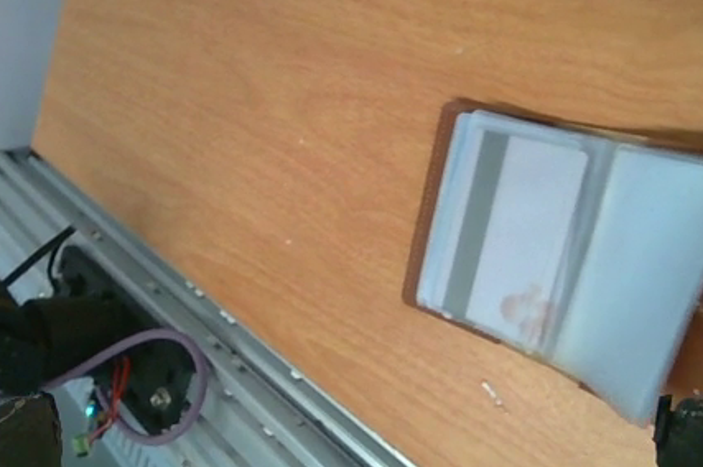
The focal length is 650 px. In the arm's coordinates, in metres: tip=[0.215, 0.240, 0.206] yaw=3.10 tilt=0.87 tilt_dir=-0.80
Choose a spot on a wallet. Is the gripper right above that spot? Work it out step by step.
Wallet: pixel (596, 265)
Where the gripper would land: (670, 339)
Offset right in the image ≈ -0.033 m
Offset up in the image ≈ 0.025 m
Image right, in the arm's axes = (cos(yaw), sin(yaw)) = (cos(3.10), sin(3.10)) = (-0.999, 0.042)
Image up, in the arm's axes = (-sin(yaw), cos(yaw)) = (-0.042, -0.999)
Move = offset right × image right + offset up × image up = -0.033 × (-0.999, 0.042) + 0.025 × (-0.042, -0.999) = (0.032, -0.026) m
Target = tip + move = (0.215, 0.240) + (0.032, -0.026) = (0.247, 0.214) m
Length of the move = √(0.032² + (-0.026)²) = 0.041 m
Lined up (within 0.02 m)? 0.041 ≥ 0.02, so no
